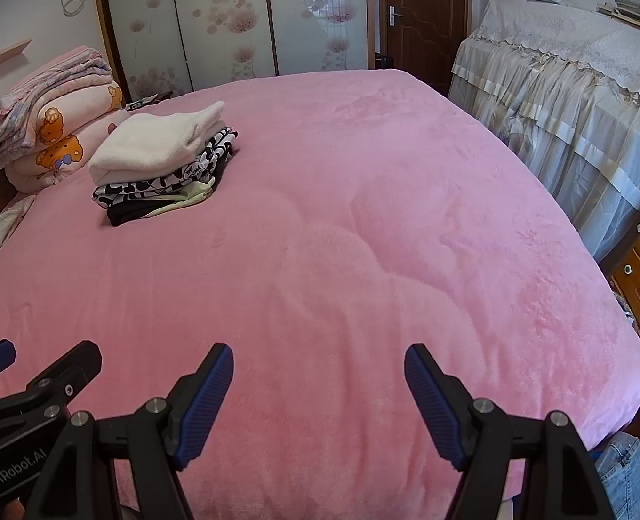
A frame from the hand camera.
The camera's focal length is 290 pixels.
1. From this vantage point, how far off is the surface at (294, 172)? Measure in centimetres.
Approximately 53 cm.
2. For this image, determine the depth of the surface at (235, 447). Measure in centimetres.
Approximately 22 cm.
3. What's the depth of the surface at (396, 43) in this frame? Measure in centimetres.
Approximately 204 cm.
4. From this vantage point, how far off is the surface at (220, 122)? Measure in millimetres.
Approximately 591 mm.
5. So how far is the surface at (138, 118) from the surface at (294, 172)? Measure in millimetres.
Approximately 439 mm.
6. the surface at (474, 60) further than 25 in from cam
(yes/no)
Yes.
